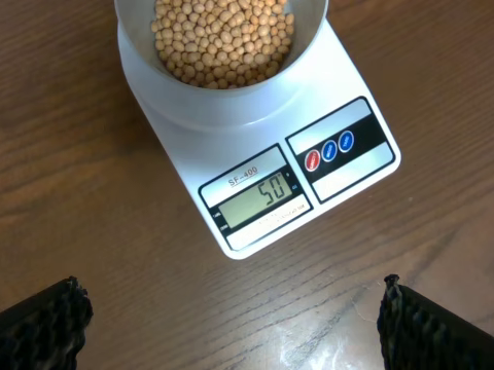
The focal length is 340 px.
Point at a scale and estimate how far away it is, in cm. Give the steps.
Pixel: (274, 164)
Opposite edges: (160, 140), (339, 40)
Span in pixels = sqrt((339 - 160)^2 + (140 - 40)^2) = 205 px
Physical span ≈ 15.1 cm
Distance = focal length * physical span / span in pixels = 340 * 15.1 / 205 = 25.0 cm
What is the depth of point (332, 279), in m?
0.26
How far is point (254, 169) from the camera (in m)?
0.24
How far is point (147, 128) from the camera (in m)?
0.26
